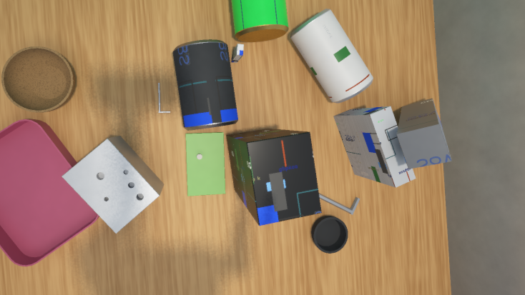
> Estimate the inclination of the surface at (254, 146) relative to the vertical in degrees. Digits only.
90
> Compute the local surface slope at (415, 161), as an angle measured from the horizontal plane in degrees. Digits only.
40
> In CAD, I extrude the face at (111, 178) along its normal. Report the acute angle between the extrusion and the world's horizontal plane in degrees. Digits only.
90
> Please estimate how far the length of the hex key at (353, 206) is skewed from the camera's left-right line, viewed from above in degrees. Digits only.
27
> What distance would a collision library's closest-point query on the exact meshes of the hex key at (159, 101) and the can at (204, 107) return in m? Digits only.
0.03
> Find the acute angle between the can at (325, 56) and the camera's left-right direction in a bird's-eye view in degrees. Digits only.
56
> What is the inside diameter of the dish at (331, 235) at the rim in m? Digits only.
0.05
